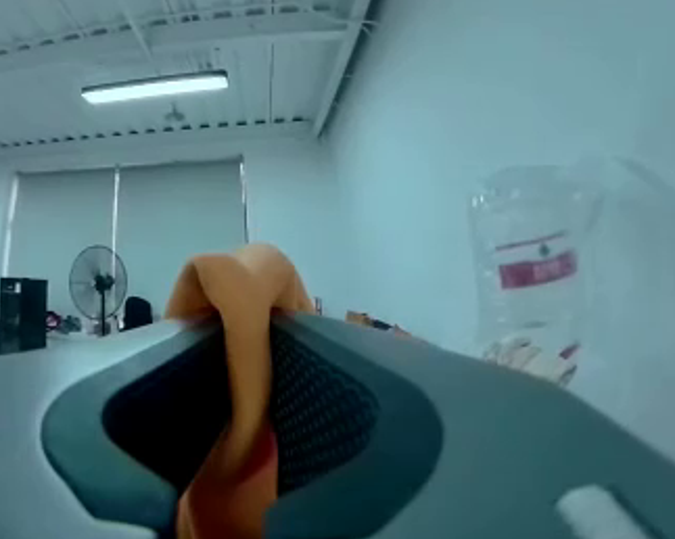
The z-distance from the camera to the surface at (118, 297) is 2.83 meters.
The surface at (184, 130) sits 3.16 meters from the camera.
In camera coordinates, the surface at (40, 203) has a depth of 2.97 meters.
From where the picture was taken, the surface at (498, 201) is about 0.75 meters away.
